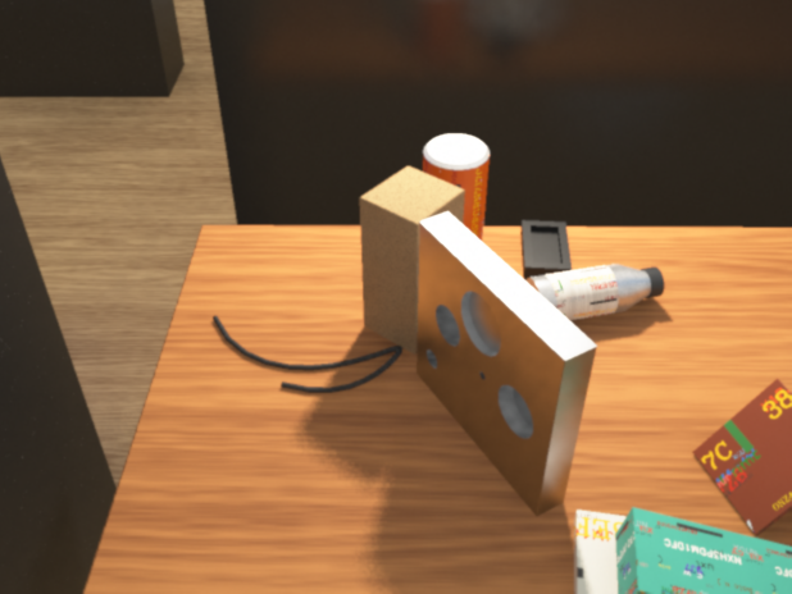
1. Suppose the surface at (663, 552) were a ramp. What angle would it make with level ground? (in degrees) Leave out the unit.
11
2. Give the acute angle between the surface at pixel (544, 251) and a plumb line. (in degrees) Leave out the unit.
90
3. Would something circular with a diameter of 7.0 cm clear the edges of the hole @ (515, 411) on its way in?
no
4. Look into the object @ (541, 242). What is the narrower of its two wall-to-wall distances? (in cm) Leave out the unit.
3.0
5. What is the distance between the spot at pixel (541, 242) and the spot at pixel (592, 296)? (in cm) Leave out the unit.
12.8
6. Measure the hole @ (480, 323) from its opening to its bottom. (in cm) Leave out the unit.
0.8
